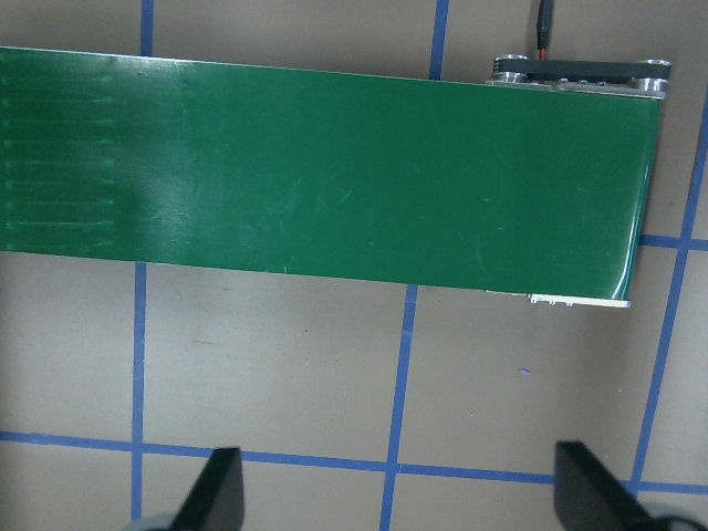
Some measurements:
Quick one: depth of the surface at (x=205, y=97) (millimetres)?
Along the camera's viewing axis, the surface at (x=205, y=97) is 365 millimetres out.
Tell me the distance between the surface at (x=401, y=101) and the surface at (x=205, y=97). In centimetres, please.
The segment joining the surface at (x=401, y=101) and the surface at (x=205, y=97) has a length of 14.0 centimetres.
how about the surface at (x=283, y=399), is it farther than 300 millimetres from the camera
Yes.
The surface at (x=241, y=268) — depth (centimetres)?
From the viewpoint of this photo, the surface at (x=241, y=268) is 38.3 centimetres away.
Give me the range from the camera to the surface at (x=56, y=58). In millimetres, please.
The surface at (x=56, y=58) has a depth from the camera of 360 millimetres.
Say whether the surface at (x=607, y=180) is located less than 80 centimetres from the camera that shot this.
Yes.
